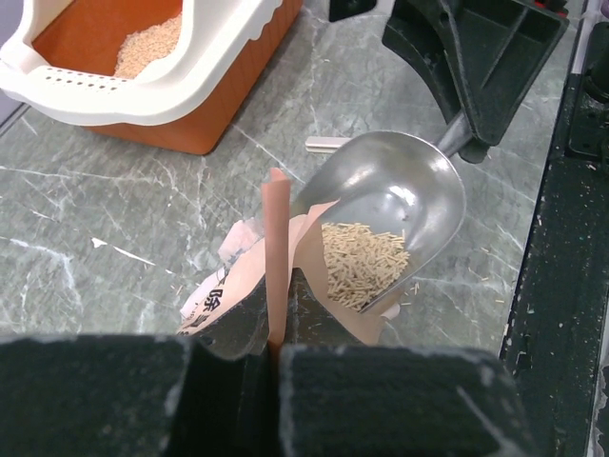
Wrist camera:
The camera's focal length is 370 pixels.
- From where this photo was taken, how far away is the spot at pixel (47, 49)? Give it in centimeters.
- Around 45.0 cm.
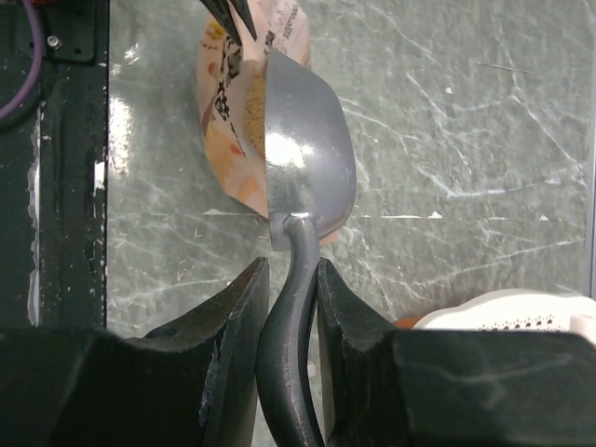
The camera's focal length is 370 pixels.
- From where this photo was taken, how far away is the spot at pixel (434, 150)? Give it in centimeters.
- Around 51.0 cm.
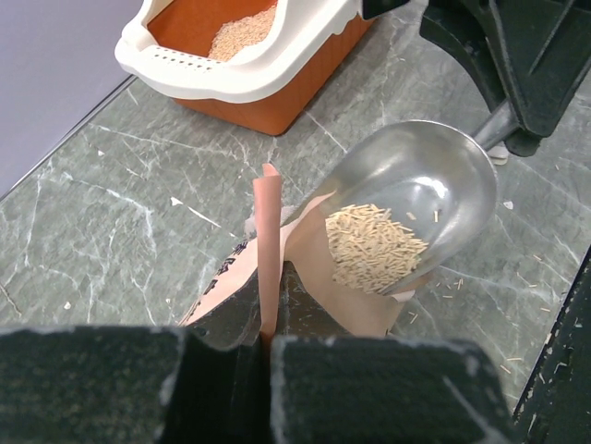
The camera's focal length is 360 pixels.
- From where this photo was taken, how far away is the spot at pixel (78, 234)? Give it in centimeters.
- Around 48.8 cm.
